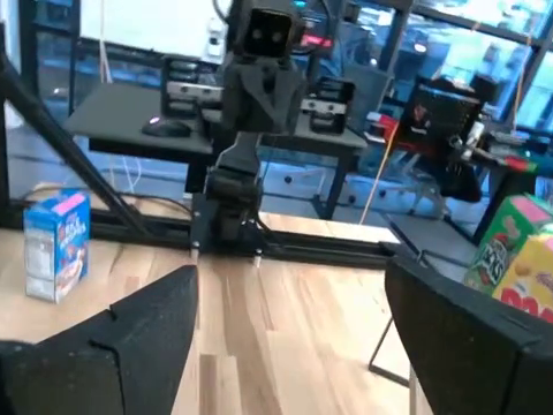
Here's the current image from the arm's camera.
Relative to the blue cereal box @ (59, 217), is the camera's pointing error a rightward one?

yes

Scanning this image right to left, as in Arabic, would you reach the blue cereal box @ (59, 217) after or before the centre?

after

